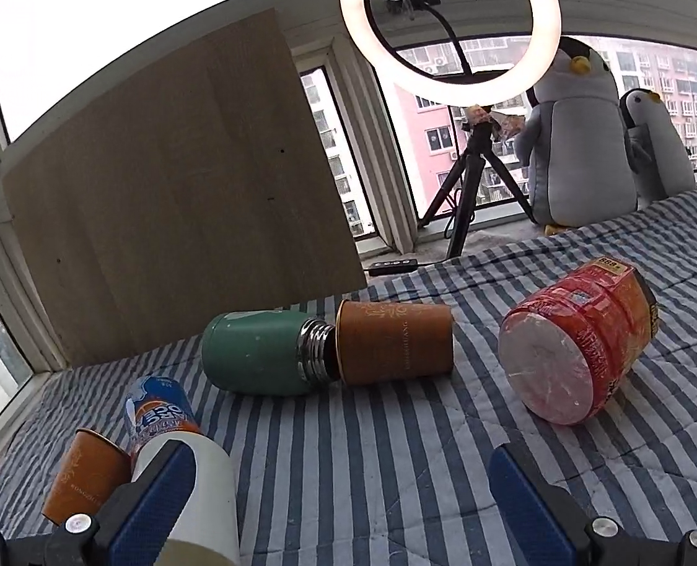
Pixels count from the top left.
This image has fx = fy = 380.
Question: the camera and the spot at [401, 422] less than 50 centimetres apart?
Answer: Yes.

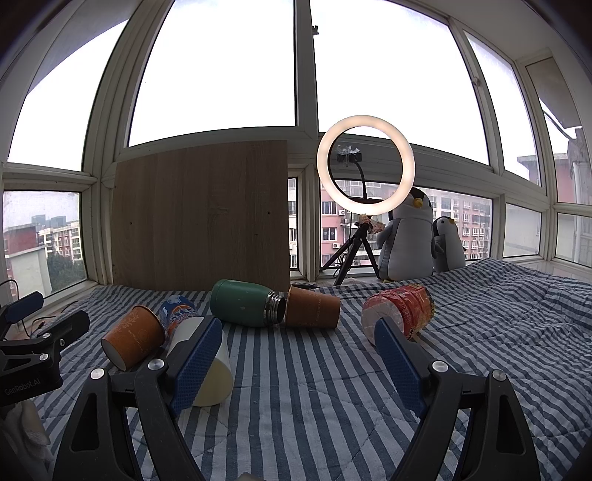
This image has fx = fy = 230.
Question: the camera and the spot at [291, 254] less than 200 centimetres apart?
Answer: Yes.

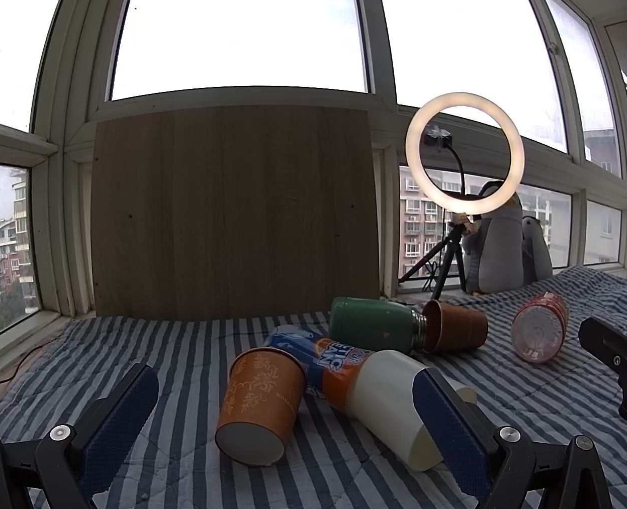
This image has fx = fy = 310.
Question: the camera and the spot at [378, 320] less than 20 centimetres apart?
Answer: No.

